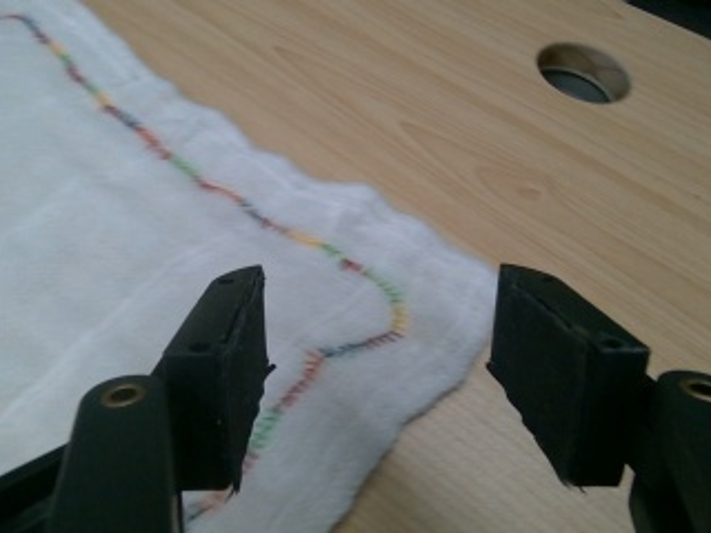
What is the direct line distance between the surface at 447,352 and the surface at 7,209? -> 16.1 cm.
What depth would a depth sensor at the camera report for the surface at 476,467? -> 14.2 cm.
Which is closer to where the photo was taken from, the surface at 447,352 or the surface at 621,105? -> The surface at 447,352.
